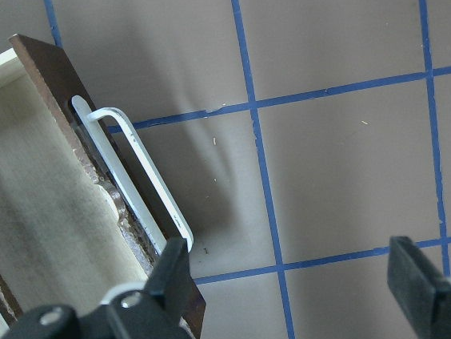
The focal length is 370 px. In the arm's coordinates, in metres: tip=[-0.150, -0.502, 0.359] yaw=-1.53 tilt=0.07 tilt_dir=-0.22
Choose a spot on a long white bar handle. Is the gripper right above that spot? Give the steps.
Long white bar handle: pixel (89, 118)
Where the gripper would land: (272, 149)
Error right in the image ≈ -0.172 m
Error up in the image ≈ 0.050 m
Image right, in the arm's axes = (cos(yaw), sin(yaw)) = (cos(-1.53), sin(-1.53)) = (0.041, -0.999)
Image up, in the arm's axes = (-sin(yaw), cos(yaw)) = (0.999, 0.041)
Move = error right × image right + error up × image up = -0.172 × (0.041, -0.999) + 0.050 × (0.999, 0.041) = (0.043, 0.174) m
New position = tip + move = (-0.150, -0.502) + (0.043, 0.174) = (-0.107, -0.328) m
Distance to move = √(0.043² + 0.174²) = 0.179 m
Lined up (within 0.02 m)? 0.179 ≥ 0.02, so no
